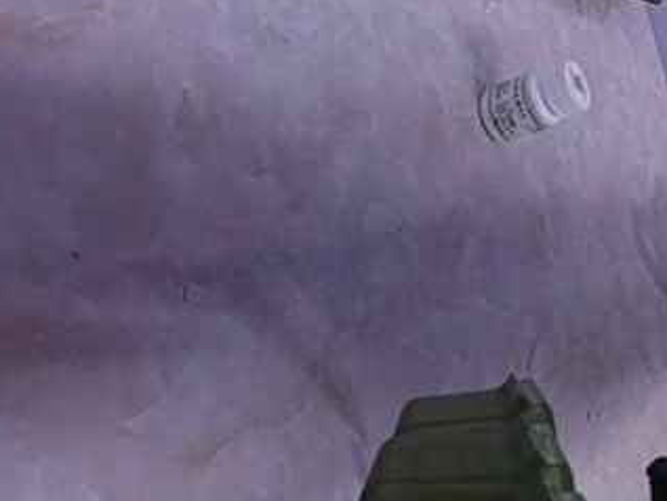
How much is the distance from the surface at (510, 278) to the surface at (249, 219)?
0.159 m
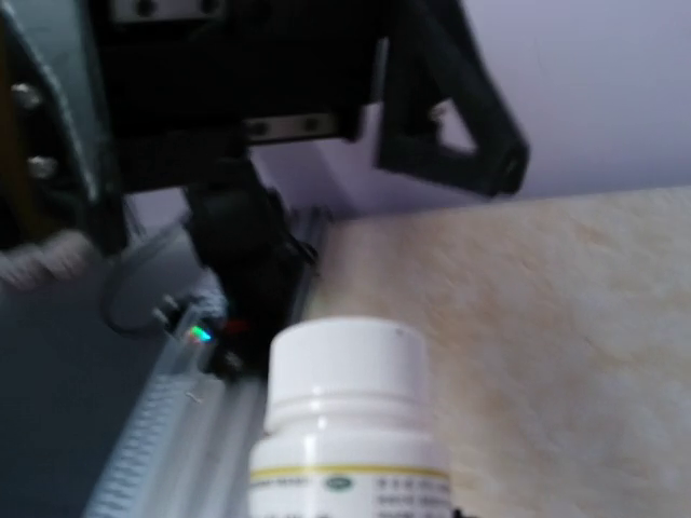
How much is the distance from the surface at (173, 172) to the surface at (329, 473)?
0.127 m
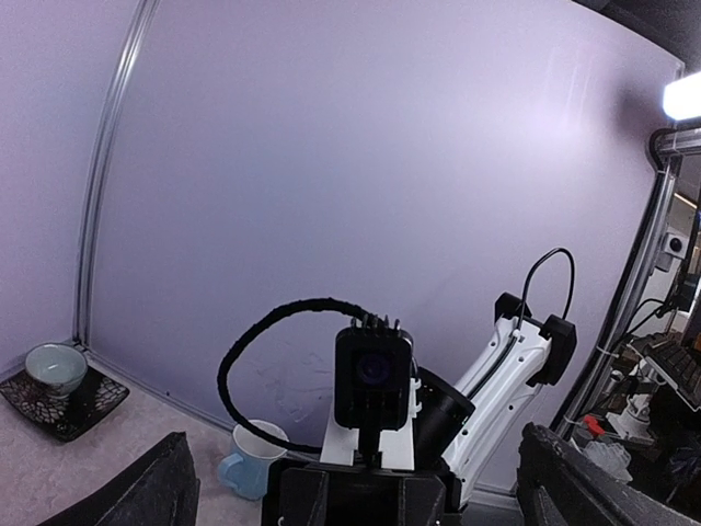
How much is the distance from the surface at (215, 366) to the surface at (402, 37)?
0.680 m
